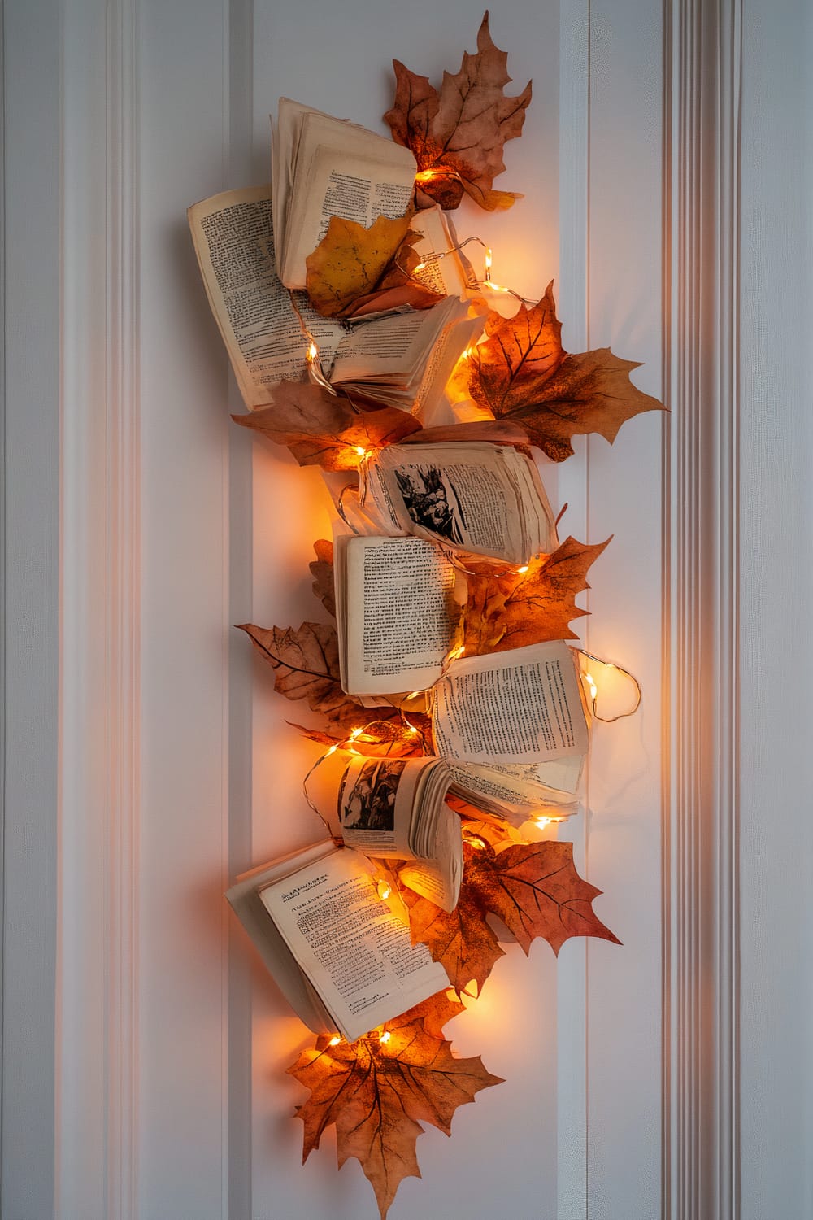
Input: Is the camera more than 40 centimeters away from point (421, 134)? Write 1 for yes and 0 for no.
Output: 1
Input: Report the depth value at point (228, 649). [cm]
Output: 79.5 centimeters
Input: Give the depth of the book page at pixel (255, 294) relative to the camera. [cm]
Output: 74.5 centimeters
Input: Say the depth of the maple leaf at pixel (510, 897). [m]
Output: 0.736 meters
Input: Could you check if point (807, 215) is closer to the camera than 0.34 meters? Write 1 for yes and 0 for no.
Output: 0
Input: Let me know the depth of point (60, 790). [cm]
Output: 77.1 centimeters
